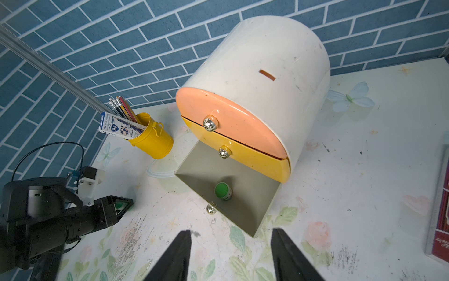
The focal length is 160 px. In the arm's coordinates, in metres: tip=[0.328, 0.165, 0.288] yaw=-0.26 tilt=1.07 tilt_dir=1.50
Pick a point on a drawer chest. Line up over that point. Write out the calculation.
Drawer chest: pixel (255, 61)
Where the gripper would land: (271, 249)
Gap right in the image: about 0.028 m, ignoring height (the point only appears left of the landing spot because of the viewpoint)
Gap up in the image: about 0.195 m
Image right, in the arm's axes = (cos(yaw), sin(yaw)) = (cos(-0.26), sin(-0.26)) = (0.966, -0.257)
Image up, in the arm's axes = (-sin(yaw), cos(yaw)) = (0.257, 0.966)
Move = gap right * image right + gap up * image up = 0.028 * (0.966, -0.257) + 0.195 * (0.257, 0.966) = (0.077, 0.181) m
New position = tip + move = (0.328, 0.165) + (0.077, 0.181) = (0.405, 0.346) m
Distance to move = sqrt(0.077^2 + 0.181^2) = 0.197 m
Already lined up (within 0.02 m)? 0.197 >= 0.02, so no
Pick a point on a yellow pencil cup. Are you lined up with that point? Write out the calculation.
Yellow pencil cup: pixel (153, 141)
Where the gripper would land: (271, 249)
Gap right in the image: about -0.304 m
Gap up in the image: about 0.251 m
Image right, in the arm's axes = (cos(yaw), sin(yaw)) = (cos(-0.26), sin(-0.26)) = (0.966, -0.257)
Image up, in the arm's axes = (-sin(yaw), cos(yaw)) = (0.257, 0.966)
Move = gap right * image right + gap up * image up = -0.304 * (0.966, -0.257) + 0.251 * (0.257, 0.966) = (-0.229, 0.321) m
New position = tip + move = (0.328, 0.165) + (-0.229, 0.321) = (0.099, 0.486) m
Distance to move = sqrt((-0.229)^2 + 0.321^2) = 0.394 m
Lined up (within 0.02 m)? 0.394 >= 0.02, so no
